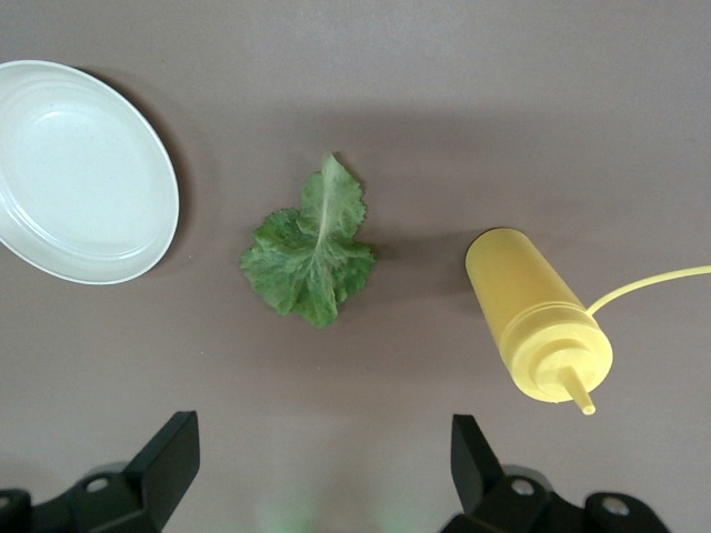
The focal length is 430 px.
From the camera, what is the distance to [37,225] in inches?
16.33

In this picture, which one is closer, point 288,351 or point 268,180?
point 268,180

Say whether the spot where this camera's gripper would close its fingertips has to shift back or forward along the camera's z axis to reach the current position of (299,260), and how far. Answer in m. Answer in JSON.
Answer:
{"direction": "forward", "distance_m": 0.239}

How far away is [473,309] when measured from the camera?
43.8 centimetres

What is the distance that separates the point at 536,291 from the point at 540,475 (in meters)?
0.364

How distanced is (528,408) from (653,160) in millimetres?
288

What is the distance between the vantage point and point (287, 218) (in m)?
0.406

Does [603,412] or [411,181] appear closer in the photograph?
[411,181]

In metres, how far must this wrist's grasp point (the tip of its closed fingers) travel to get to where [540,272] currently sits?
0.213

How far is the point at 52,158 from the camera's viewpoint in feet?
1.271

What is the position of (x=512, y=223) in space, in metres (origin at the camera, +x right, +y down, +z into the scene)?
(0.143, -0.041, 0.397)

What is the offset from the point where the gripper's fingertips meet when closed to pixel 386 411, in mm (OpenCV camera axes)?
(43, 108, 339)

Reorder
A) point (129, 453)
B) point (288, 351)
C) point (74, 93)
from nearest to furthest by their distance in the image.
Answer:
point (74, 93), point (288, 351), point (129, 453)

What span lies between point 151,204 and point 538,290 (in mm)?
340

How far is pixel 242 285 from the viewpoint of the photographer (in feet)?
1.450

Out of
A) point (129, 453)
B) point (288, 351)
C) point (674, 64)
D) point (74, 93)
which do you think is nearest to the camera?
point (674, 64)

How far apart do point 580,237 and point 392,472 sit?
14.34 inches

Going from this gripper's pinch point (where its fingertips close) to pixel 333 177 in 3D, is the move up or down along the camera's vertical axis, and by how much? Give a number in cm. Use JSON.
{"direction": "up", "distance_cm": 13.6}

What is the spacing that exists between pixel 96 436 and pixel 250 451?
202mm

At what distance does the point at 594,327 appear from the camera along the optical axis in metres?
0.259

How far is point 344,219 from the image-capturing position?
15.32 inches

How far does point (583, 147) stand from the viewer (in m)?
0.364

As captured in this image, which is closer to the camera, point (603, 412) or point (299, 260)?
point (299, 260)

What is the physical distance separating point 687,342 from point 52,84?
2.118 feet

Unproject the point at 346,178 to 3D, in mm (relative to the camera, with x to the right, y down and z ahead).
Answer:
(-10, -76, 363)

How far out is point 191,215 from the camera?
1.349 ft

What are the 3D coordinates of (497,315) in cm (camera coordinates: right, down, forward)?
(9.9, 3.4, 30.6)
